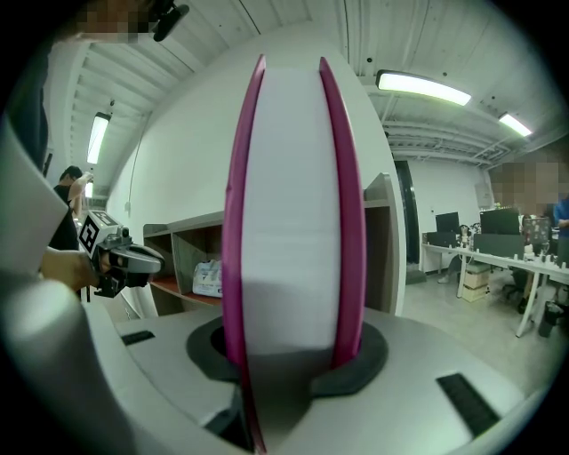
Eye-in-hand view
> How far apart, point to point, are the spot at <380, 204> and the spot at <279, 187> in centimeters?
20 centimetres
> What distance separates the book near <290, 177> from the camera in centimeters?
6 centimetres
> Please estimate how far the book near <290, 177> lies from the spot at <234, 174>. [centimeters]
3 centimetres
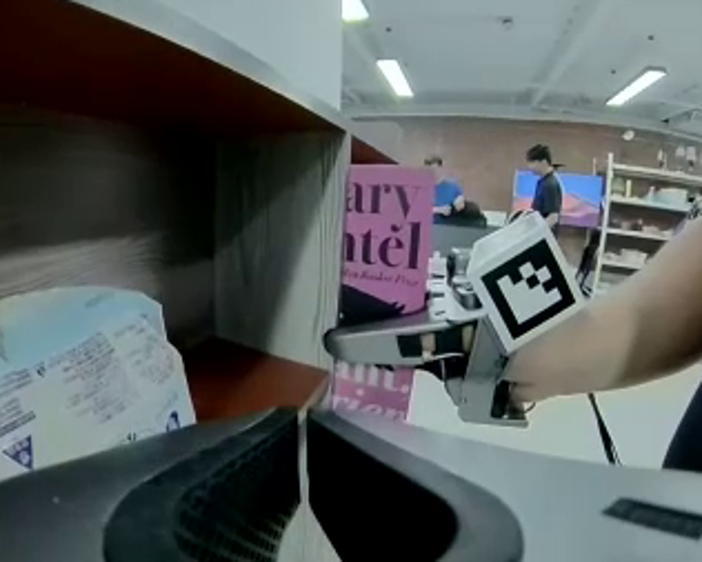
> How far apart, point to point, are the spot at <358, 247> and the spot at <414, 103> in centimeters?
475 centimetres
> What distance separates the white packet near <49, 392> from the camera in centimeters?
11 centimetres
> Please estimate how far the spot at <332, 225> lies from the white packet near <49, 392>. [centimeters]
22 centimetres
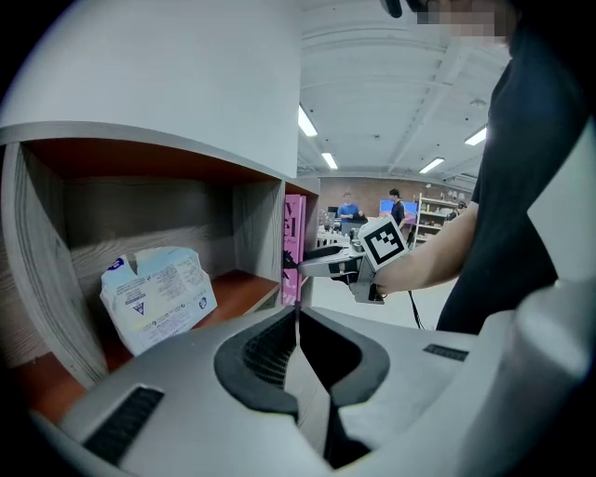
> How far apart, point to point, are the spot at <293, 212> and the book near <293, 247> in centimeters?
7 centimetres
> What distance separates the book near <293, 247> from the camera in centimeters?
28 centimetres
> Please estimate how far the spot at <234, 149> lies from the spot at <284, 309>. [centimeters]
34 centimetres
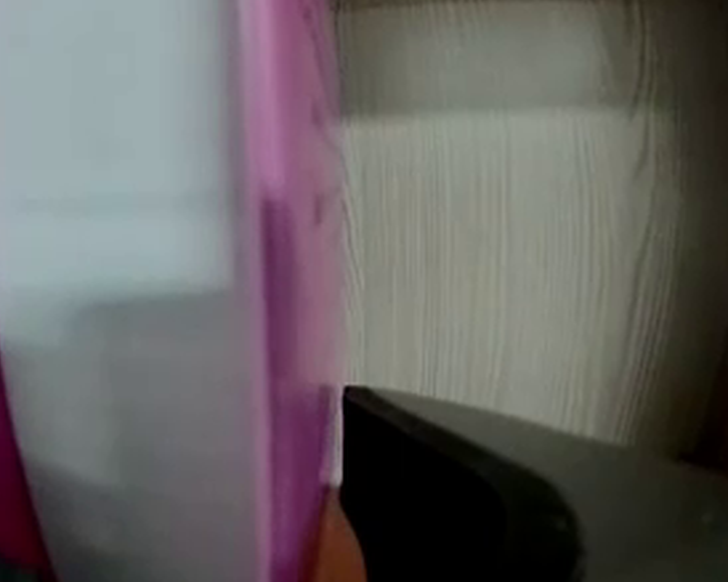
> How far apart, point to point, are the back panel near <561, 192> and the book near <118, 192> in centimeters?
18 centimetres
> What distance separates the book near <118, 192> from the camera in centimeters?
4 centimetres
> Please estimate how far the spot at <397, 314> lies from the spot at <474, 219>. [centimeters]
5 centimetres
